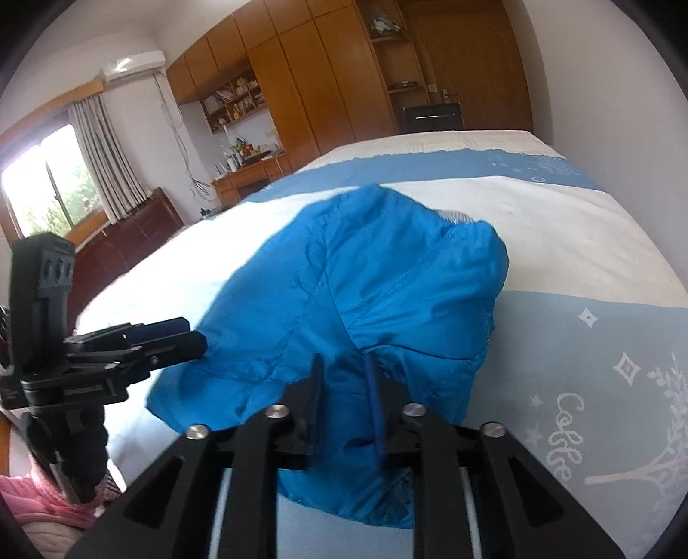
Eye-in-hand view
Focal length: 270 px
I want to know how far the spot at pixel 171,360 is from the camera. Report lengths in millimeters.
153 millimeters
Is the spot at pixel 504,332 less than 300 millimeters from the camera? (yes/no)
yes
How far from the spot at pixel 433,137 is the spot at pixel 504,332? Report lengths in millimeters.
1022 millimeters
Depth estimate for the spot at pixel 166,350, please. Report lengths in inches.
5.9 inches
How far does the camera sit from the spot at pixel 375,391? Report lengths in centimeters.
8.8 centimeters
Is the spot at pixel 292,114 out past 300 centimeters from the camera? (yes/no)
no
